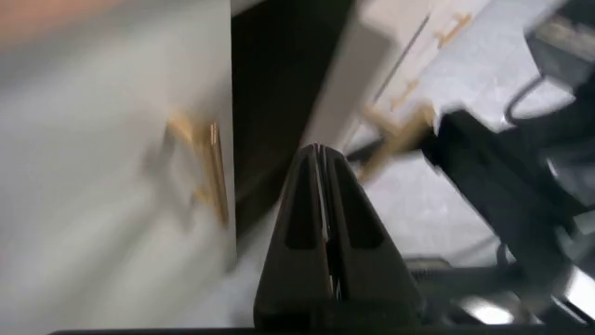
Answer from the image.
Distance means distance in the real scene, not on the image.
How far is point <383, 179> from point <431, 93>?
419 millimetres.
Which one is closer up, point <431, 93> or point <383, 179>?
Point <383, 179>.
